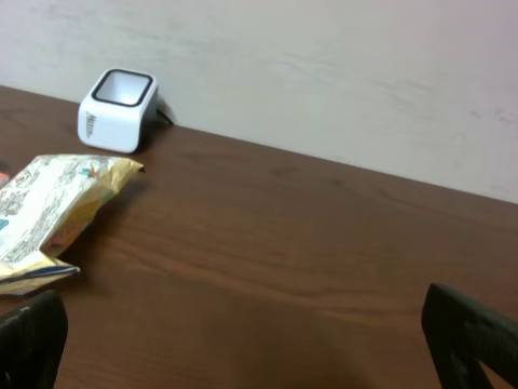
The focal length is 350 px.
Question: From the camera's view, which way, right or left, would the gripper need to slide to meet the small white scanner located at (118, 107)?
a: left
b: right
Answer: a: left

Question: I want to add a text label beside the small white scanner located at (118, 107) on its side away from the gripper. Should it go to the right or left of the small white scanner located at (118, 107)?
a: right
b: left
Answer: b: left

